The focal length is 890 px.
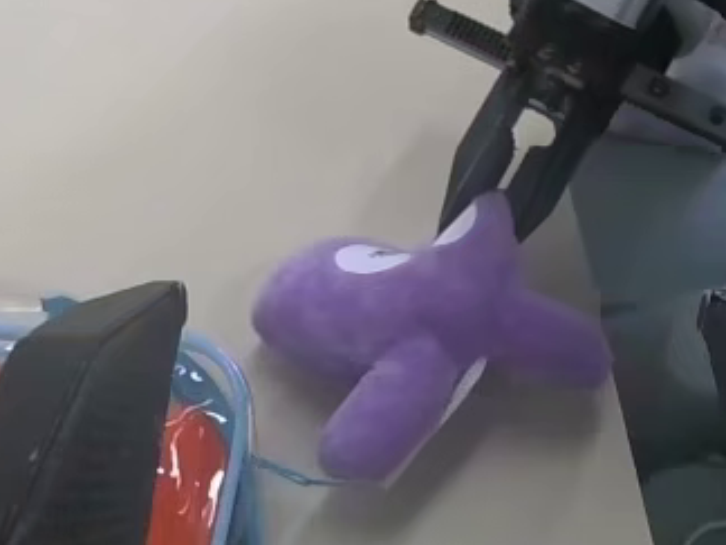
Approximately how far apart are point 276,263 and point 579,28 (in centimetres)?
13.5

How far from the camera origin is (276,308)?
287 mm

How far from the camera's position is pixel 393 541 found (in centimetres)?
27.3

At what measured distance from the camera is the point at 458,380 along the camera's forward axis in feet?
0.907

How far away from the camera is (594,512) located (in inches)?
11.37

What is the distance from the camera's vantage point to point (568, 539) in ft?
0.925

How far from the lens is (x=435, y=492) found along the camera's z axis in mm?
284

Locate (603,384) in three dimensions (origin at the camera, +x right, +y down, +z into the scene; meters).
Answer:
(0.087, 0.040, 0.316)

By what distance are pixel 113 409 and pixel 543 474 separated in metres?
0.237

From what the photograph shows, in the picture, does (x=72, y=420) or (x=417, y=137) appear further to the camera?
(x=417, y=137)

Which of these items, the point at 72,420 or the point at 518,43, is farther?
the point at 518,43

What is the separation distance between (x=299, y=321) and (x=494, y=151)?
3.42 inches

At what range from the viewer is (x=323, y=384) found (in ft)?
0.978

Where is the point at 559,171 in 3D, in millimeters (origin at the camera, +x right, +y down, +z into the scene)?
(67, -35, 302)

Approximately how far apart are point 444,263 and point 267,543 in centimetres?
10.0

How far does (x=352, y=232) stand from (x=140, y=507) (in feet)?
0.854

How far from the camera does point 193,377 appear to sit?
282 millimetres

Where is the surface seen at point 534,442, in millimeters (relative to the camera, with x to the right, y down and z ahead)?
(58, 58, 299)

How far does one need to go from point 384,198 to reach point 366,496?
0.412 feet

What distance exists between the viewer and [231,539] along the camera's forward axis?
25.5 centimetres
